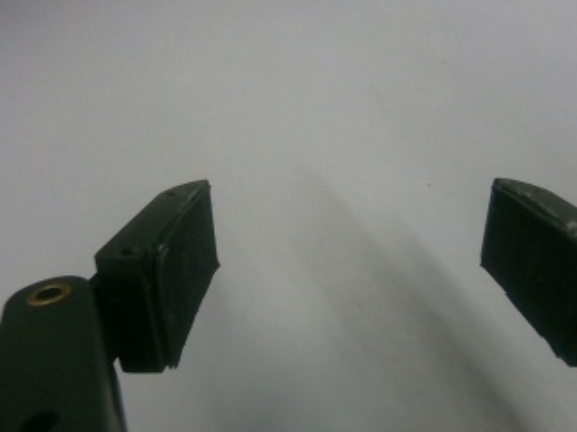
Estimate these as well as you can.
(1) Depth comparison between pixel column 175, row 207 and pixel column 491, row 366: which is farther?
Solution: pixel column 491, row 366
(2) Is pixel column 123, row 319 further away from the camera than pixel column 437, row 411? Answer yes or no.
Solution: No
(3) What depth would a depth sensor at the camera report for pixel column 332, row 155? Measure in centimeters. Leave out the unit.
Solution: 15.4
